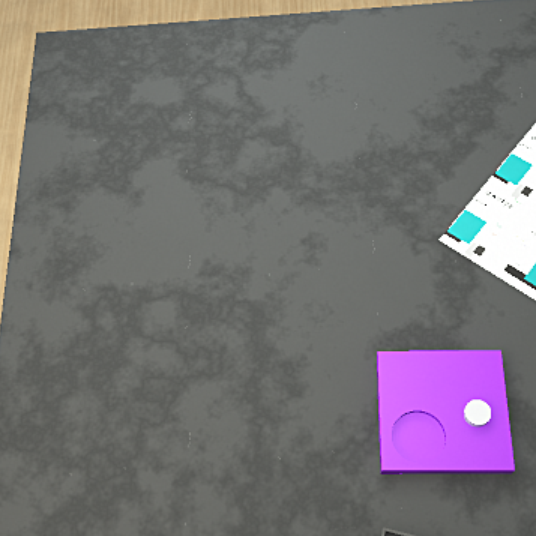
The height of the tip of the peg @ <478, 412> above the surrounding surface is 7 mm.
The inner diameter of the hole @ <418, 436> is 47 mm.
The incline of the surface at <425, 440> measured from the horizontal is 0°.
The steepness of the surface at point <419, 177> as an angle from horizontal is 0°.
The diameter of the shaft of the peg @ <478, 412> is 23 mm.
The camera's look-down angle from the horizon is 60°.
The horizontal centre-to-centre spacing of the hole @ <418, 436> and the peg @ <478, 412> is 55 mm.
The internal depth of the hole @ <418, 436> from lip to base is 5 mm.
